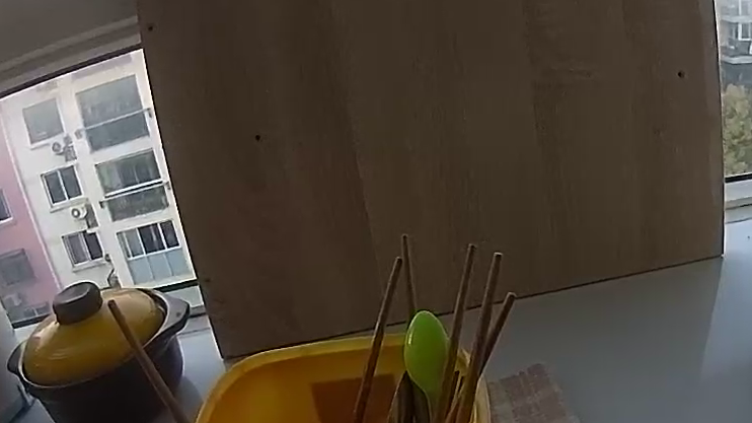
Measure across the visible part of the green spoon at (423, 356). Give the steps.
Physical span ≈ 4.0 cm
Endpoints: (418, 389), (432, 313)
Apparent span = √((432 − 418)² + (389 − 313)²) = 77 px
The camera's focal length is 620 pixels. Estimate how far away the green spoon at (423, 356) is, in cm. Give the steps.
Depth = focal length × physical span / apparent span = 620 × 4.0 / 77 = 32.2 cm
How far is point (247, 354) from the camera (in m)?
0.596
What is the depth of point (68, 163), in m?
0.594
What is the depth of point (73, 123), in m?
0.574
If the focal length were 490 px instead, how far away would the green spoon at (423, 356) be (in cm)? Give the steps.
Depth = focal length × physical span / apparent span = 490 × 4.0 / 77 = 25.5 cm
